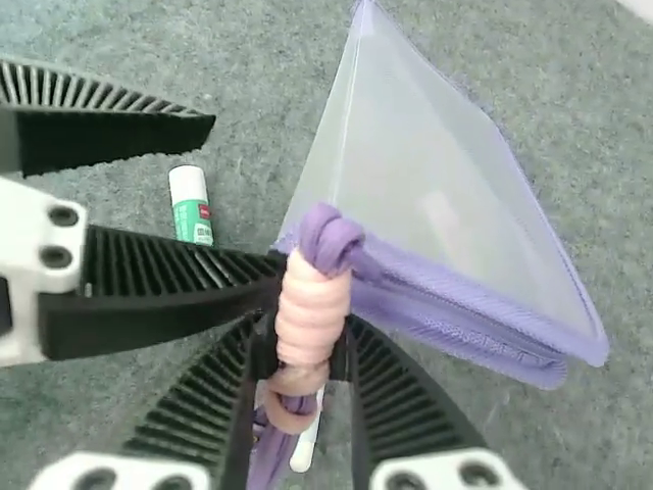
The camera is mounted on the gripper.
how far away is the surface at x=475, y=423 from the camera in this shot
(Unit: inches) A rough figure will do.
Depth: 10in.
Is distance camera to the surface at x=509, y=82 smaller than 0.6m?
yes
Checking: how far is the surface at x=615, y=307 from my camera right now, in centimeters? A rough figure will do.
Estimated at 29cm.
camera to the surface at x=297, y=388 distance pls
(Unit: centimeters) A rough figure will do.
Around 11cm.
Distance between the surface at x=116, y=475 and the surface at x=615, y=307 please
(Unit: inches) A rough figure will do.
Just about 12in.
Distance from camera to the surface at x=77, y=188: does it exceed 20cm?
yes
